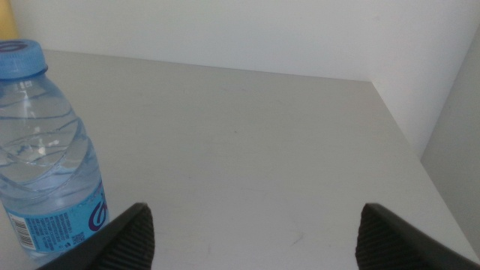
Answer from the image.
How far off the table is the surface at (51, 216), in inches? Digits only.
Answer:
2.3
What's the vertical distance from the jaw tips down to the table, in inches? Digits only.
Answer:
5.5
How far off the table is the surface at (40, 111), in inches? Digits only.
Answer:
5.1
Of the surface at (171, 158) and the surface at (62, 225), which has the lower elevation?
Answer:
surface at (171, 158)
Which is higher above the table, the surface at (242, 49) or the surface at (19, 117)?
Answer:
surface at (19, 117)
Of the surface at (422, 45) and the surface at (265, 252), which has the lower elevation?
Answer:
surface at (265, 252)
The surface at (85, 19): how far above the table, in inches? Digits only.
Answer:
2.7
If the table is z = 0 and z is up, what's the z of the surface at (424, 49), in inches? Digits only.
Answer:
2.8
